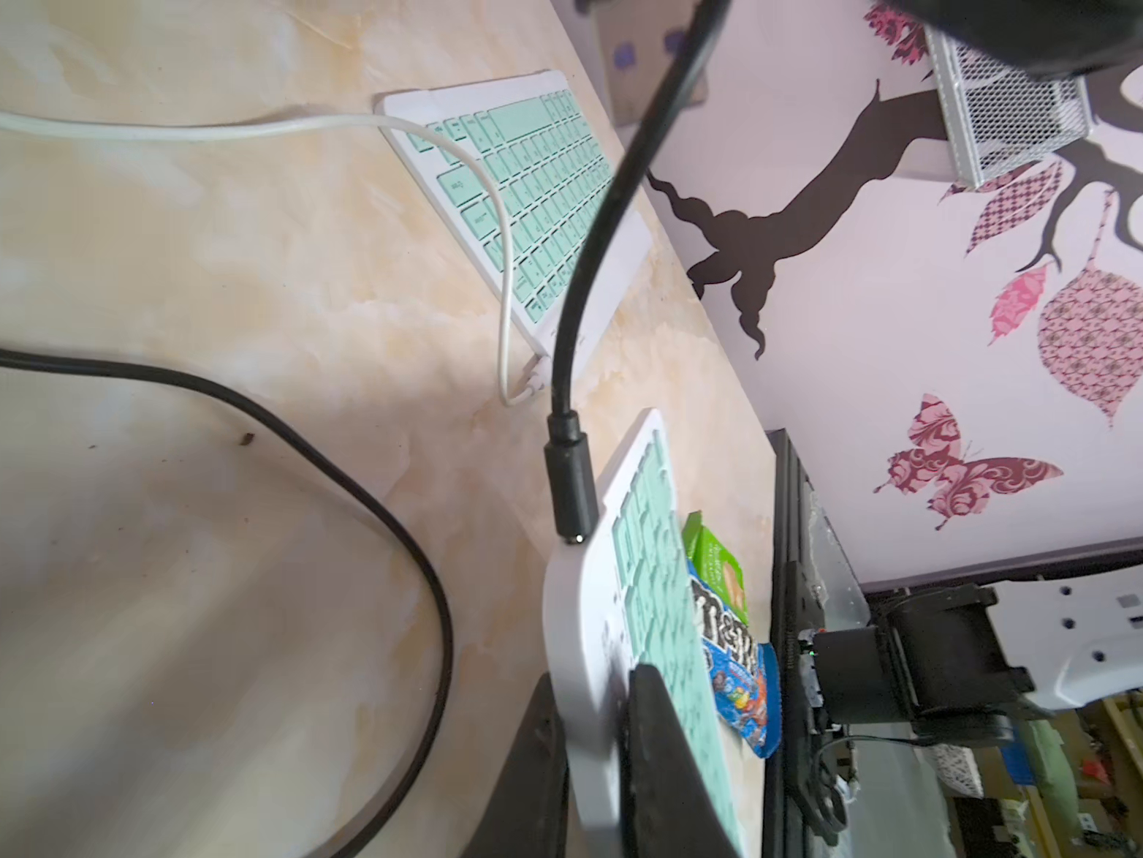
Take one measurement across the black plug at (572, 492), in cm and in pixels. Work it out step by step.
Physical span ~ 2.2 cm
Edges: (562, 414), (580, 543)
Span in pixels = sqrt((580 - 562)**2 + (543 - 414)**2) = 130 px
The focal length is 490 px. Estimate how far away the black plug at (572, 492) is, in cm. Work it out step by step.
Distance from the camera = focal length * physical span / span in pixels = 490 * 2.2 / 130 = 8.3 cm
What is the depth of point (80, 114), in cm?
12.5
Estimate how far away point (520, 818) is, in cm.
6.1
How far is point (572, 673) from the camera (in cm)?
7.5
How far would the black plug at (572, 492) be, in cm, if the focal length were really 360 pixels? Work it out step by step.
Distance from the camera = focal length * physical span / span in pixels = 360 * 2.2 / 130 = 6.1 cm
